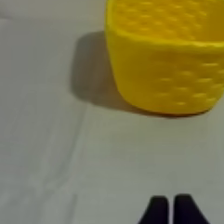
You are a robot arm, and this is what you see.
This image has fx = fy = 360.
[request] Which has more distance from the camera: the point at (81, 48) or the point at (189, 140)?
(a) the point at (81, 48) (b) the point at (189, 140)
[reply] a
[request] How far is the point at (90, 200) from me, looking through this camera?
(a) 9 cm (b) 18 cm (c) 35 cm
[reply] c
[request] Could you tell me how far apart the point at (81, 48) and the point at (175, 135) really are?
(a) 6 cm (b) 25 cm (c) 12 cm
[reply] b
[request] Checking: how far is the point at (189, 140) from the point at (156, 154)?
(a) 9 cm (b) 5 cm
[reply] b
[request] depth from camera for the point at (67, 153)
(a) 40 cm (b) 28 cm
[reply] a
